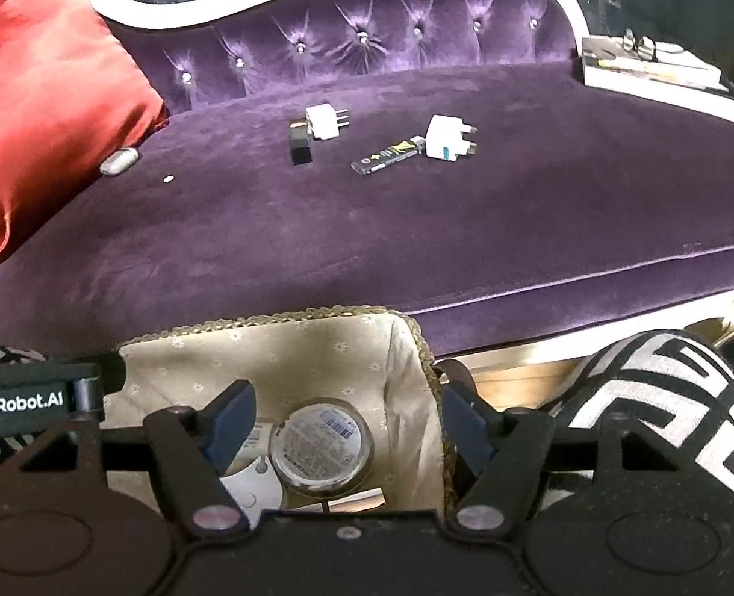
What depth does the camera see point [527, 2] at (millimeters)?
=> roughly 587 mm
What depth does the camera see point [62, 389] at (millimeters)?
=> roughly 107 mm
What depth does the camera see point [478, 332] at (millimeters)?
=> roughly 345 mm
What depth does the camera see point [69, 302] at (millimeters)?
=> roughly 346 mm
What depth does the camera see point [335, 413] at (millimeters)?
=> roughly 319 mm
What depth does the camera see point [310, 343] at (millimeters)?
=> roughly 308 mm
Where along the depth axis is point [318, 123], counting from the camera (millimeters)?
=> roughly 457 mm
